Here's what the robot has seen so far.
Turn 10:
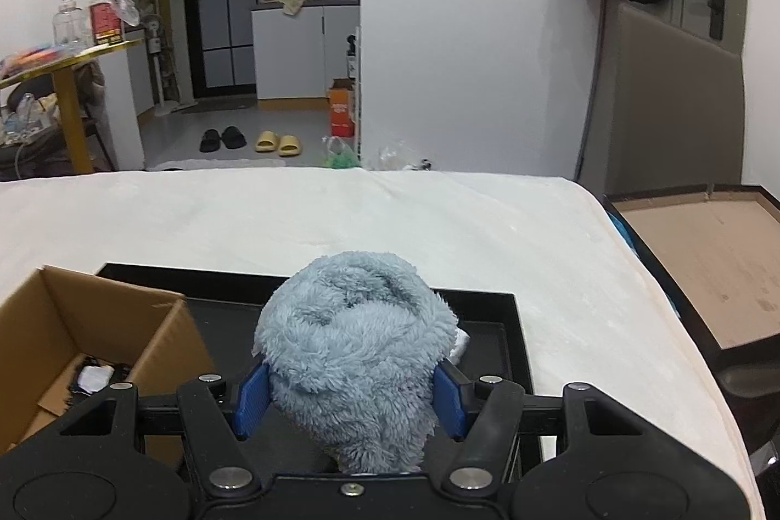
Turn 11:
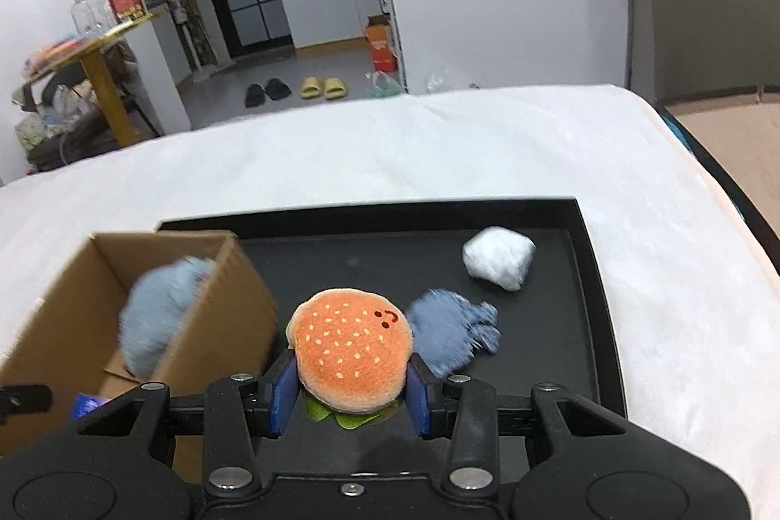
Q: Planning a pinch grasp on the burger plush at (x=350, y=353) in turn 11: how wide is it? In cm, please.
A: 3.8 cm
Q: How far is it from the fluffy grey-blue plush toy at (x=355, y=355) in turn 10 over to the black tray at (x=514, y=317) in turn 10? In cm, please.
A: 20.0 cm
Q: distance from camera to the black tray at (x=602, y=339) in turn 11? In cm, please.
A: 20.0 cm
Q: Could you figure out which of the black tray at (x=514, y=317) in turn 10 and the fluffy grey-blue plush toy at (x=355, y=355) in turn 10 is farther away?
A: the black tray
